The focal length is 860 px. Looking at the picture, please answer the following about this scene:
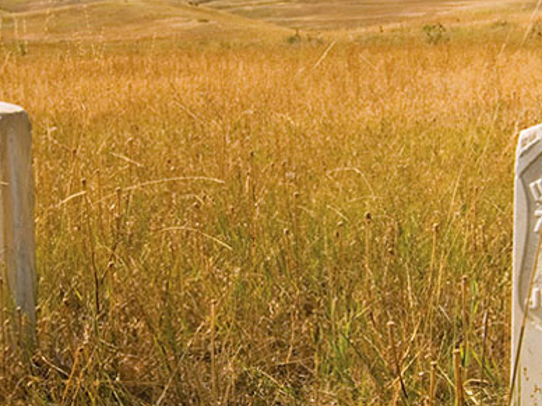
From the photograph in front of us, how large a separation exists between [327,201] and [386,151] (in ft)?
3.62

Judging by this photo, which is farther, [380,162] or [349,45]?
[349,45]

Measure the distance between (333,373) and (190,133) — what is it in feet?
11.3

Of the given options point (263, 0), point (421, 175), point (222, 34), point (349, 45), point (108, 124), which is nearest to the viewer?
point (421, 175)

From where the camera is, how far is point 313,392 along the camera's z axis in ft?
9.14

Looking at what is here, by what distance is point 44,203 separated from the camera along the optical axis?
4186 mm

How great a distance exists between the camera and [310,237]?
383 cm

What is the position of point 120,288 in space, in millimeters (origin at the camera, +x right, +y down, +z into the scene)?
(-525, 301, 3061)

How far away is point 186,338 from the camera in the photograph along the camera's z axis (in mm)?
3065

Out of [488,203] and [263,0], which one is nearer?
[488,203]

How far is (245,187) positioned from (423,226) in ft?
3.04

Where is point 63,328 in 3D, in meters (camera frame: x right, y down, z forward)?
(-0.74, 0.45, 3.14)

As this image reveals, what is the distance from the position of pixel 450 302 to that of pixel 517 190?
119 centimetres

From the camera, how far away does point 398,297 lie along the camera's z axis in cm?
306

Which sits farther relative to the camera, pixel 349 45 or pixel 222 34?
pixel 222 34

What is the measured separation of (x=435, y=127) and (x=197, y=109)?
2007mm

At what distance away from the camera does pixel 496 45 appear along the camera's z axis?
39.6 ft

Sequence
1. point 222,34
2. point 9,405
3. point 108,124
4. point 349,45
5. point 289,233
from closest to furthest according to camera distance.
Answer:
point 9,405 → point 289,233 → point 108,124 → point 349,45 → point 222,34

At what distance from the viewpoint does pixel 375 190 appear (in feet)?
14.2

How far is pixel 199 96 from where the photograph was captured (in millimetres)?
7531

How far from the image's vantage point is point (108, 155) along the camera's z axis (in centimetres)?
543

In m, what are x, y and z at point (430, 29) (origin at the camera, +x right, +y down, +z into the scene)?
(3.37, -3.65, 17.89)

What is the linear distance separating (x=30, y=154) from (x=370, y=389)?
1449mm
